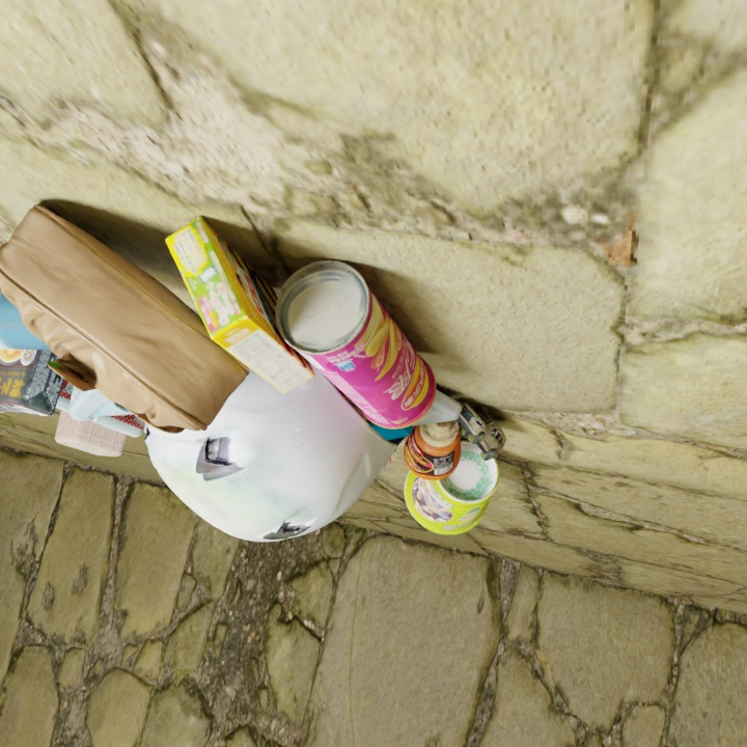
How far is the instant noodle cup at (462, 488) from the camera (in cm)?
120.2
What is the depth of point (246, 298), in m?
0.666
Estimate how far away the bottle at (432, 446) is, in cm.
106.4
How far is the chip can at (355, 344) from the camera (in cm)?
74.1
